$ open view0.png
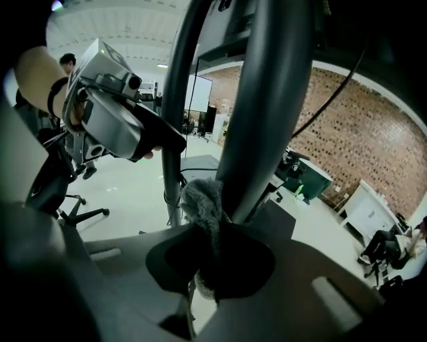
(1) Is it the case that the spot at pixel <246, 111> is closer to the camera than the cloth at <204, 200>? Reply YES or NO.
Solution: YES.
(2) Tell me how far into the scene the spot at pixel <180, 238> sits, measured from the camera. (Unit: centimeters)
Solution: 6.6 centimetres.
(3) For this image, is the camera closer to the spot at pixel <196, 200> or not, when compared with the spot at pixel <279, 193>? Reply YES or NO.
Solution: YES.
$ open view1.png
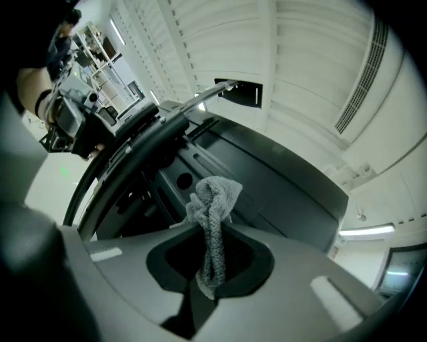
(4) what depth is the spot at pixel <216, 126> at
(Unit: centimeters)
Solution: 35.7 centimetres.
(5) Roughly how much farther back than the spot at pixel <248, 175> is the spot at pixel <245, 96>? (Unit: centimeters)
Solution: 13.4 centimetres.
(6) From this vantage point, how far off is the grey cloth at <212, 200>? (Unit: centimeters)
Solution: 10.2 centimetres.
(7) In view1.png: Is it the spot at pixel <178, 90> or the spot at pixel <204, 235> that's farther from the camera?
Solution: The spot at pixel <178, 90>.
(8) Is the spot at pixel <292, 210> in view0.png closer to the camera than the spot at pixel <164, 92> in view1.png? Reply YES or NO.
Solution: YES.
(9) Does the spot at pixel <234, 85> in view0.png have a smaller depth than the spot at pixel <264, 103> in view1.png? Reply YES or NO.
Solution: NO.
